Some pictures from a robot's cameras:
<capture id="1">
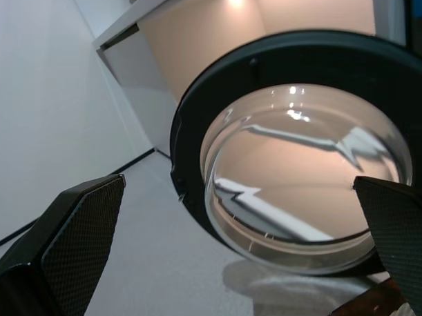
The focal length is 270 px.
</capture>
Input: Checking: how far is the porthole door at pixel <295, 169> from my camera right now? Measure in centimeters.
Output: Its depth is about 35.1 cm.
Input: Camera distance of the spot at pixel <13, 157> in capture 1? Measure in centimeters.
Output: 136.7 cm, roughly.
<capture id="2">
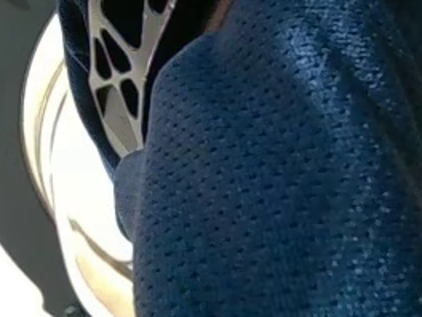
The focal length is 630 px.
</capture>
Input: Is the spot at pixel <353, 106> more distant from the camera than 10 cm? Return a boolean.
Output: False
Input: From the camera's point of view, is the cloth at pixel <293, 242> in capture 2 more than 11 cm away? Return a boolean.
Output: False
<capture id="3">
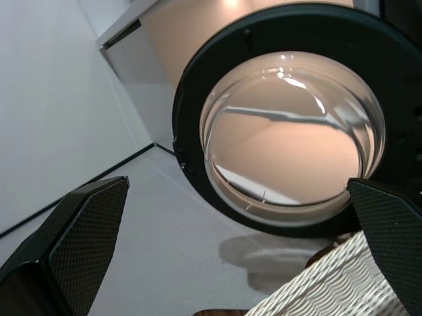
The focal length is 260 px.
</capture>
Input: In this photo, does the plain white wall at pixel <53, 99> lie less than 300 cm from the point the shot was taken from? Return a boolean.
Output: True
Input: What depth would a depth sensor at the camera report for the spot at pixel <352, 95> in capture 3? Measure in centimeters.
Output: 33.3 cm.
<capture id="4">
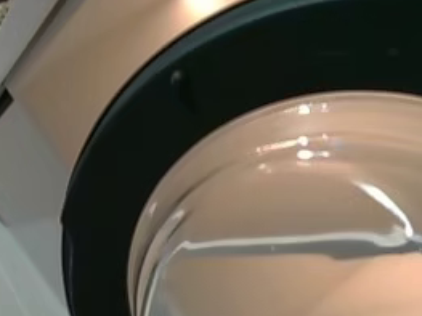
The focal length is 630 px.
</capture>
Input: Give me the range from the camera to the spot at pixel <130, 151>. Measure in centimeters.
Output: About 37.4 cm from the camera.
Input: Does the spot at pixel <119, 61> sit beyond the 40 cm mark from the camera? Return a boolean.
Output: True
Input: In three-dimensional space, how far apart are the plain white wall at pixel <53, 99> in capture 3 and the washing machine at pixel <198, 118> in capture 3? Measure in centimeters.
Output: About 130.4 cm, straight-line.
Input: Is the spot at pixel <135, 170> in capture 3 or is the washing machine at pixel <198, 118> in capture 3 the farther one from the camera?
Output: The spot at pixel <135, 170> in capture 3 lies farther out.
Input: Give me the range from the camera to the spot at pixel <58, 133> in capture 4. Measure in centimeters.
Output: The camera is 97.4 cm from the spot at pixel <58, 133> in capture 4.
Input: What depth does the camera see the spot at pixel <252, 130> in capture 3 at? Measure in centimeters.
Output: Approximately 39.7 cm.
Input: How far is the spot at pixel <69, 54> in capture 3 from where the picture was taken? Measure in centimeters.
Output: Depth: 139.8 cm.
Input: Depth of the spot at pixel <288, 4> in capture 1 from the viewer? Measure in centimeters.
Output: The camera is 91.5 cm from the spot at pixel <288, 4> in capture 1.
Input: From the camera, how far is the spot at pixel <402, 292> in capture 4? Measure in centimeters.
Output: 32.8 cm.
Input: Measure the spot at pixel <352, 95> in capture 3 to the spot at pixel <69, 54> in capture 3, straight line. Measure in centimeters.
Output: 150.7 cm or so.
